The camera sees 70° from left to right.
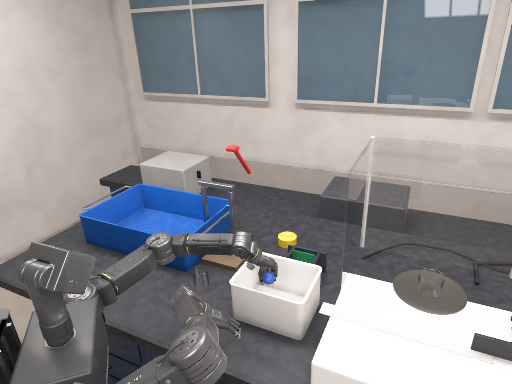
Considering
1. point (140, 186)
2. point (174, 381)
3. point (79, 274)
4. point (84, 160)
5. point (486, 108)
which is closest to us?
point (174, 381)

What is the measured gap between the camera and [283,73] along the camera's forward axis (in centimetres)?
343.4

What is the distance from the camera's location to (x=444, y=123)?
9.841 feet

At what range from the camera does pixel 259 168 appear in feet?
12.853

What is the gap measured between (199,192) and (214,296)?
136.8 cm

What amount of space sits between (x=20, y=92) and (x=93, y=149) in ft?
3.117

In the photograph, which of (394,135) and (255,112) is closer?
(394,135)

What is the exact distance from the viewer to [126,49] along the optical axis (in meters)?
4.127

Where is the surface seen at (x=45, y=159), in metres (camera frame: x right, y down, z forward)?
(-2.064, -0.319, 3.569)

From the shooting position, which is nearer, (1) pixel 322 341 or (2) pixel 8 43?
(1) pixel 322 341

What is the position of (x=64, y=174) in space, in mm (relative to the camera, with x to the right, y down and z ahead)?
(-1990, -182, 3781)

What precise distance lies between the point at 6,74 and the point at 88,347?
3.192 m

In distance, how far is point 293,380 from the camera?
1.212 m

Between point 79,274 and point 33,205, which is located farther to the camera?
point 33,205

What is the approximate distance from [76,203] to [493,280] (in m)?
3.827

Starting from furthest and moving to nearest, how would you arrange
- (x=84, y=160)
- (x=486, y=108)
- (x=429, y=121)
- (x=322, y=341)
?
(x=84, y=160) → (x=429, y=121) → (x=486, y=108) → (x=322, y=341)

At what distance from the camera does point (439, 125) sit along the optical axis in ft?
9.912

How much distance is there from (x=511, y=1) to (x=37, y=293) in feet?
10.335

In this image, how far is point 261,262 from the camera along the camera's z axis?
1306mm

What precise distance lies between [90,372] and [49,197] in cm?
337.1

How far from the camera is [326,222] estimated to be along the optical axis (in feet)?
7.177

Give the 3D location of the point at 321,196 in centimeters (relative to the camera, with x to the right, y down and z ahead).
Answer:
(40.7, 2.8, 226.0)

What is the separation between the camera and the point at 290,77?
341.9 centimetres
